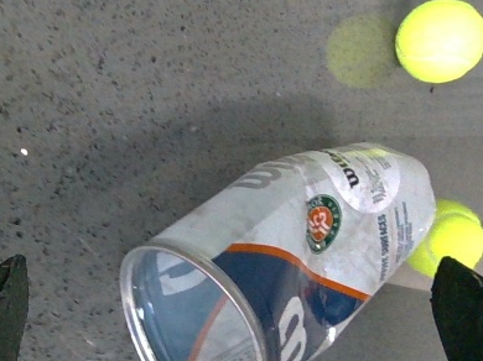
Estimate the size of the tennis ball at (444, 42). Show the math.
Actual size ≈ 6.5 cm
Endpoints: (412, 11), (470, 68)
Size in the image = sqrt((470 - 412)^2 + (68 - 11)^2) = 81 px
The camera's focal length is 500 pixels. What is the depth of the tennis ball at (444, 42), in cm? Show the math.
Depth = focal length * actual size / size in the image = 500 * 6.5 / 81 = 40.1 cm
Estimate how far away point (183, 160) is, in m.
0.241
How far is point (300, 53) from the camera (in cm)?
32.1
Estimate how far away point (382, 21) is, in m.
0.412
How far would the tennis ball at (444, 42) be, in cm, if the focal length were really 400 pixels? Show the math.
Depth = focal length * actual size / size in the image = 400 * 6.5 / 81 = 32.1 cm
